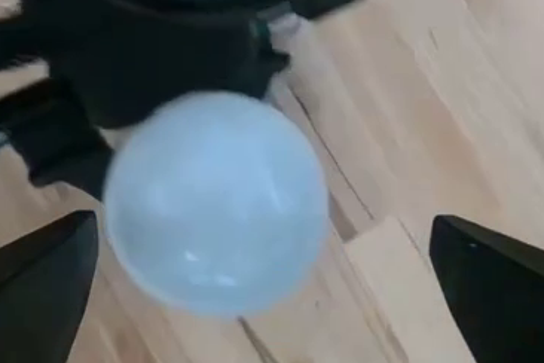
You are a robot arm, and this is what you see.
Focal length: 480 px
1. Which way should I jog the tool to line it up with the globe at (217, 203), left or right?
I'd say left.
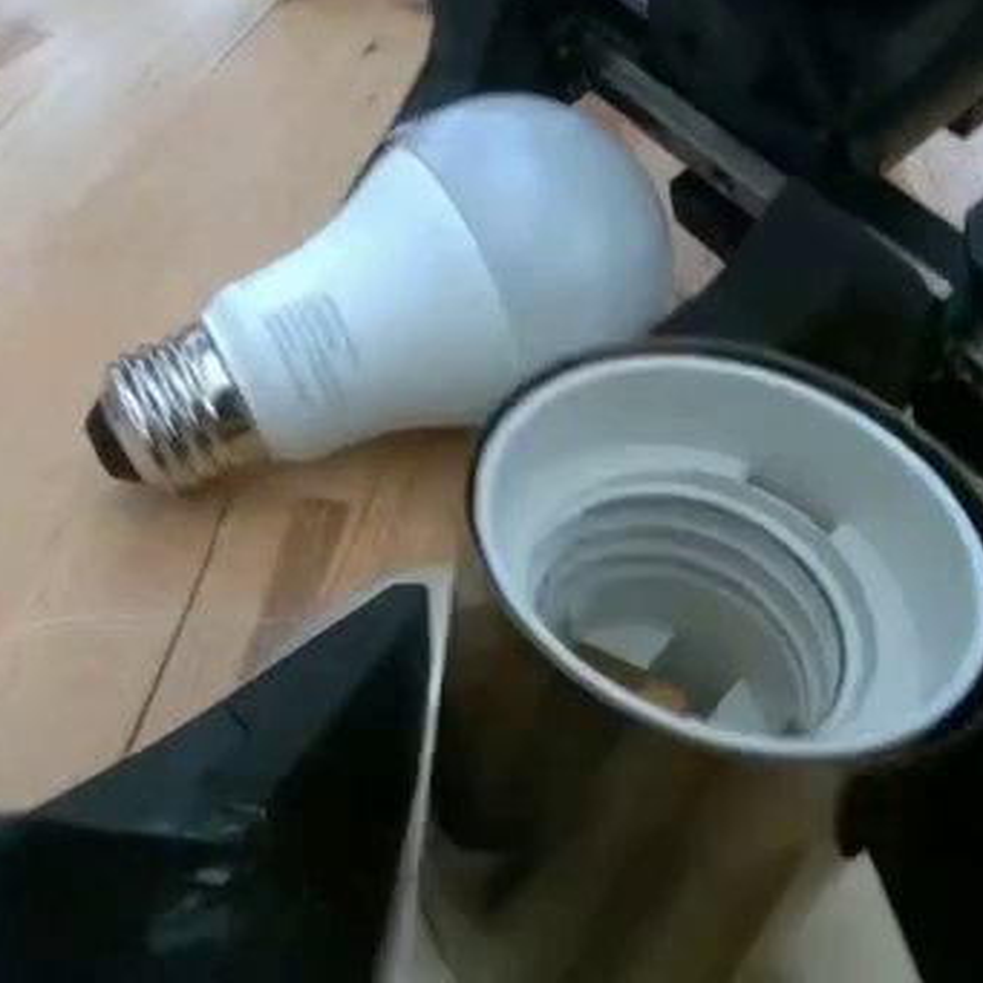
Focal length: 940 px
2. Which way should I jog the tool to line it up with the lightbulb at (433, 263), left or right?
I'd say left.
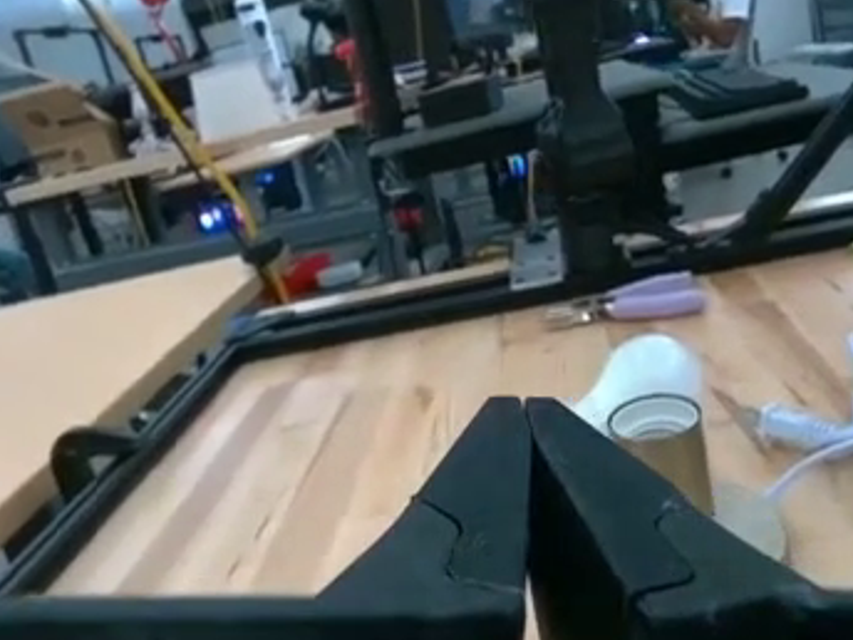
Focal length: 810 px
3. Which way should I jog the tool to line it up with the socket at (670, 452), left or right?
I'd say right.
